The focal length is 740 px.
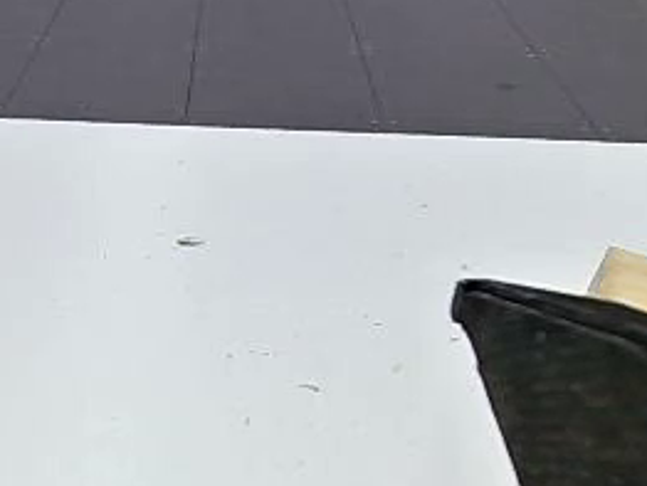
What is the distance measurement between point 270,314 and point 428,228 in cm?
8.8

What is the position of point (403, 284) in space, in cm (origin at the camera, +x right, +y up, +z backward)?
(2.8, -1.6, -29.1)

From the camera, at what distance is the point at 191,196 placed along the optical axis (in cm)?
32.4

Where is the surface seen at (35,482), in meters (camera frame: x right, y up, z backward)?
(-0.078, -0.066, -0.192)

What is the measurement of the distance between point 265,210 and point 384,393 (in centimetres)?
10.7

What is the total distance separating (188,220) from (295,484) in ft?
0.440

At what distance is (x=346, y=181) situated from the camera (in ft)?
1.144

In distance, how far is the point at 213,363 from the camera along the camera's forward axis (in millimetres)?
241

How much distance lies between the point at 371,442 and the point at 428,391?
0.100ft

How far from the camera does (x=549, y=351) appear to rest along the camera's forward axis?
85mm

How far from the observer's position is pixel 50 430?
0.680 ft

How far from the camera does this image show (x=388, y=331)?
26.8cm

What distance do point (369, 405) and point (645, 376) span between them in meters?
0.170

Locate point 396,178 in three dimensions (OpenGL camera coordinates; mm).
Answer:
(30, 29, -354)

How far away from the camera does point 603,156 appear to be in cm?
39.4

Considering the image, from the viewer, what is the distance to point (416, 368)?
0.255 meters

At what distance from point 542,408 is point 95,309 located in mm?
196

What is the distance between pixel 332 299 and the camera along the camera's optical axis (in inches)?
10.95
